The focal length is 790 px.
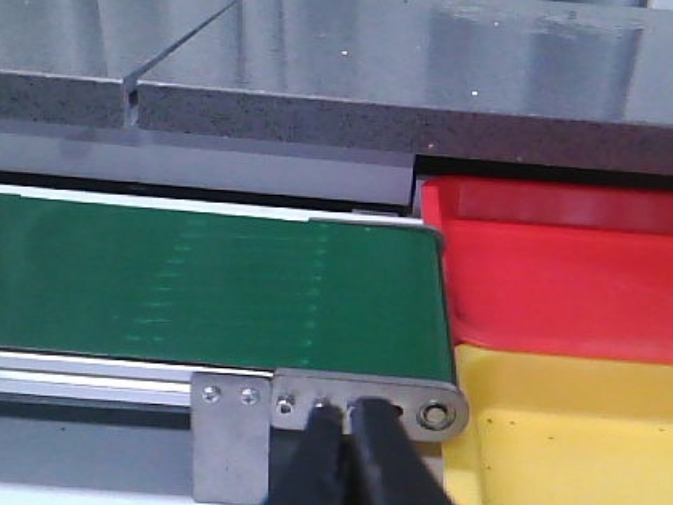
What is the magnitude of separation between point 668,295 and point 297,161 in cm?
29.3

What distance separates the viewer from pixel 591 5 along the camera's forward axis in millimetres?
1118

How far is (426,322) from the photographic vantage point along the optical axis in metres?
0.365

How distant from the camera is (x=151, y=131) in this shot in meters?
0.628

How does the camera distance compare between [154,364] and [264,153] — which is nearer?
[154,364]

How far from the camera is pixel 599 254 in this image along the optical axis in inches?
23.17

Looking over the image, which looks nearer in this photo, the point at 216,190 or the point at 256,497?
the point at 256,497

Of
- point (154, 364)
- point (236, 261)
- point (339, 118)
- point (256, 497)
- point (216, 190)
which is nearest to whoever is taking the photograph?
point (154, 364)

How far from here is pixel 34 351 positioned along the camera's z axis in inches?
12.85

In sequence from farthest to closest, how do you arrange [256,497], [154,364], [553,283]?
[553,283] > [256,497] > [154,364]

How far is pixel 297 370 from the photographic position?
32.3 centimetres

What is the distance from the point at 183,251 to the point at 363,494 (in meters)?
0.339

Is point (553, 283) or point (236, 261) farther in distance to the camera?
point (553, 283)

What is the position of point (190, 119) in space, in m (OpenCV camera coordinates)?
(-0.113, -0.103, 0.615)

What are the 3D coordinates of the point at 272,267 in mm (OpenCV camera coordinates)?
(-33, 8, 405)

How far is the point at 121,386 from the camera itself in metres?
0.329

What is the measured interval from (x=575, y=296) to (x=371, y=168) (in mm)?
193

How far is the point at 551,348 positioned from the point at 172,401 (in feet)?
0.654

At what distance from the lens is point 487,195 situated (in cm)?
62.5

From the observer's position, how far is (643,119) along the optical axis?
0.591 meters

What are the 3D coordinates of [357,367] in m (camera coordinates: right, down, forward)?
(0.009, 0.048, 0.329)

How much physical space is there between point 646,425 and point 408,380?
0.162m

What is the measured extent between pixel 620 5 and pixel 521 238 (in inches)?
28.04
